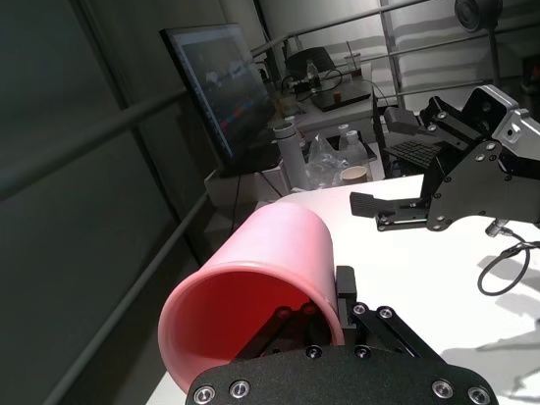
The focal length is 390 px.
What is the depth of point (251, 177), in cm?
120.1
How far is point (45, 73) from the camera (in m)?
0.967
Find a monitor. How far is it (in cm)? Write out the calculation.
Location: (212, 59)
Edges: (198, 26), (253, 139)
Apparent span = √((253 − 198)² + (139 − 26)²) = 126 px
Physical span ≈ 36.1 cm
Depth = focal length × physical span ÷ apparent span = 390 × 36.1 ÷ 126 = 111.7 cm
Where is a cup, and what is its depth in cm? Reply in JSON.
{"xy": [276, 263], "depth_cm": 13.1}
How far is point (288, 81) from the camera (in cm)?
221.8
